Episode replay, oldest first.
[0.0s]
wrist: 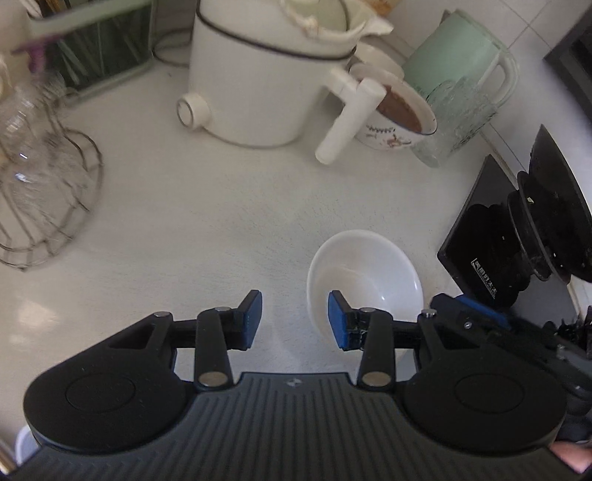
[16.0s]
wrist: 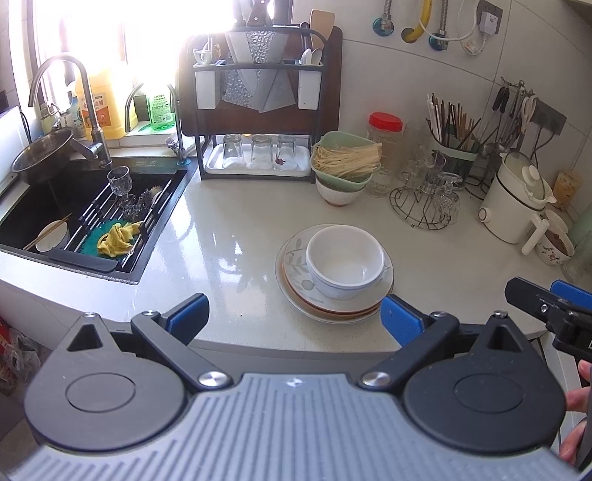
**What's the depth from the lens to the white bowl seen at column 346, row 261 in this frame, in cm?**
47.8 centimeters

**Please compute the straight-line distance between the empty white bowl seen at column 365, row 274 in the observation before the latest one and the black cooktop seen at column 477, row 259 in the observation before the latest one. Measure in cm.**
22.3 centimeters

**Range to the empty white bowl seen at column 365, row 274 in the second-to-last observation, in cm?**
27.4 centimeters

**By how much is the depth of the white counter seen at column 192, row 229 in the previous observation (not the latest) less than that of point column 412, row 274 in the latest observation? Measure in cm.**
26.9 centimeters

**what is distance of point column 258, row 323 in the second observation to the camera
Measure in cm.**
41.9 centimeters

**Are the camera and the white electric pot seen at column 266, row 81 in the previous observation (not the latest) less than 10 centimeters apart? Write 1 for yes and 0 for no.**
0

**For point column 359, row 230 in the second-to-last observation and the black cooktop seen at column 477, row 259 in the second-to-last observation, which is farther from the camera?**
the black cooktop seen at column 477, row 259 in the second-to-last observation

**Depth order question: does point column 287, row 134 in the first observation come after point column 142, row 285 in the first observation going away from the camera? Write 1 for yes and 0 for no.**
1

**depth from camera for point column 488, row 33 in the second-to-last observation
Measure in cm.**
31.5 centimeters

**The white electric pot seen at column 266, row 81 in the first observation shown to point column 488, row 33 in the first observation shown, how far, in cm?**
46.0 centimeters

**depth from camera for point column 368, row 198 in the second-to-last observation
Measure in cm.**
33.6 centimeters

